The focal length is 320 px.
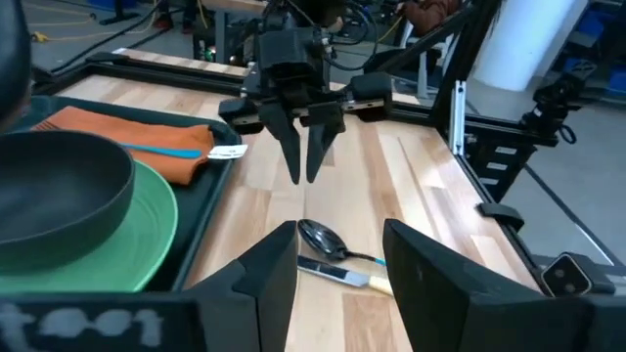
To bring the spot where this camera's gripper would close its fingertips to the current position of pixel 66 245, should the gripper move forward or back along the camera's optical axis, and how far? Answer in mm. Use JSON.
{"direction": "forward", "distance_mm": 114}

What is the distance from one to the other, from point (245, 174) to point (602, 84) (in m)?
0.684

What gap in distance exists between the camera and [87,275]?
27.2 centimetres

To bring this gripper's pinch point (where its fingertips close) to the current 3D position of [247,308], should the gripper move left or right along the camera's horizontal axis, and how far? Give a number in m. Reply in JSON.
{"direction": "left", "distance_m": 0.021}

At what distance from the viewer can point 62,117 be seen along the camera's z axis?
441mm

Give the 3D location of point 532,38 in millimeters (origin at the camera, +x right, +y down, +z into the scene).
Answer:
(2445, -1577, 3518)

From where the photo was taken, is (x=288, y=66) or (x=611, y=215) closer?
(x=288, y=66)

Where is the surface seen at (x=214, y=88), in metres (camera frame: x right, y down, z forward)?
(-0.206, -0.186, 0.650)

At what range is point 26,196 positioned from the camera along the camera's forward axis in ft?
0.935

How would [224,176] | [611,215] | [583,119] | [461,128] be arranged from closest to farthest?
1. [224,176]
2. [461,128]
3. [611,215]
4. [583,119]

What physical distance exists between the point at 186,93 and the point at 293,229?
61.6 centimetres

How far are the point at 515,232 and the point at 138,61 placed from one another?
2.536 feet

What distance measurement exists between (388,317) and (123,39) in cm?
384.1

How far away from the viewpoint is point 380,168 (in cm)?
51.5

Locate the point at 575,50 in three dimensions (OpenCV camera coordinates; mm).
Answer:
(3121, -1540, 3750)

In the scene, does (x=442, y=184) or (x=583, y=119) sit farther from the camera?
(x=583, y=119)

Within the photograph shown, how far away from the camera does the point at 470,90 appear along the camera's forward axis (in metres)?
3.607

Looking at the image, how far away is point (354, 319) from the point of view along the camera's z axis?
291 millimetres

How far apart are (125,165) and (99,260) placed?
0.292 feet

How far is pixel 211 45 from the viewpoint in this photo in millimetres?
2376

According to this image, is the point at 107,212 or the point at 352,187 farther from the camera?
the point at 352,187

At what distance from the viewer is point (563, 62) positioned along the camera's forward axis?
3864 mm

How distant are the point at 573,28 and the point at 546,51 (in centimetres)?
41.5

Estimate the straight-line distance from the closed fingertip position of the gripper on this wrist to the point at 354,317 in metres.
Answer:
0.215

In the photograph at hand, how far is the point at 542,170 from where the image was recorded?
8.521 feet

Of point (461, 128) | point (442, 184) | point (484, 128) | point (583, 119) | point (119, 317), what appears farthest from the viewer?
point (583, 119)

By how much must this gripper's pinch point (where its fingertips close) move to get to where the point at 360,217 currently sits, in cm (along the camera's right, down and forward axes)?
(4.9, 3.1, 30.1)
